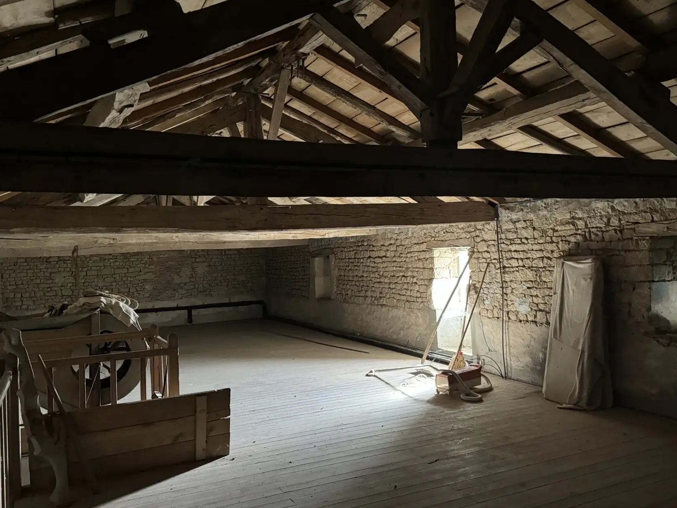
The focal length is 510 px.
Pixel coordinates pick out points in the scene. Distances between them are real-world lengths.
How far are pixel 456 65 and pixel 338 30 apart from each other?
0.58 m

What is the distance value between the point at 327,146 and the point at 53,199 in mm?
4206

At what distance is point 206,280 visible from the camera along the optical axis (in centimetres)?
1249

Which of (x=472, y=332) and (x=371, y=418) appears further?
(x=472, y=332)

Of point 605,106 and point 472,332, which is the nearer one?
point 605,106

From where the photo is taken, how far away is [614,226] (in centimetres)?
503

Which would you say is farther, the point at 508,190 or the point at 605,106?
the point at 605,106

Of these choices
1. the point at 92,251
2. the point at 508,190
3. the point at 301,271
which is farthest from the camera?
the point at 301,271

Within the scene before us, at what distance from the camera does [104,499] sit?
331 cm

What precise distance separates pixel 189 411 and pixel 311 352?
4392 millimetres

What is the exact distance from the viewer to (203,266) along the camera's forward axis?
12475 millimetres

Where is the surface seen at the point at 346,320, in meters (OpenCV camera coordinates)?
(0.15, 1.25, 9.63)

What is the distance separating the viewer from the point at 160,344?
15.9ft

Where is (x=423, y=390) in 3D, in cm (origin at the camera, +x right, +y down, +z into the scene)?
(95, 154, 579)

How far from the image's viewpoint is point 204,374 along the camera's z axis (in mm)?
6859

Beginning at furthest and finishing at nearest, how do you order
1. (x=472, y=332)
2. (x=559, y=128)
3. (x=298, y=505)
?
(x=472, y=332) > (x=559, y=128) > (x=298, y=505)

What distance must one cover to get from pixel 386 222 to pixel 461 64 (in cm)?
346

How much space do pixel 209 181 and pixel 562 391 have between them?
4.51 meters

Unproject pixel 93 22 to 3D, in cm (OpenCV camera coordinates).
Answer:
(-88, -83, 176)

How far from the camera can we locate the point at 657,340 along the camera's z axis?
472 centimetres

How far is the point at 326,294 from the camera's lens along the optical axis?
35.1 feet

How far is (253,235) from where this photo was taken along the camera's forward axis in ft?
25.8

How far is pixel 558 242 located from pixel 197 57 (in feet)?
15.4
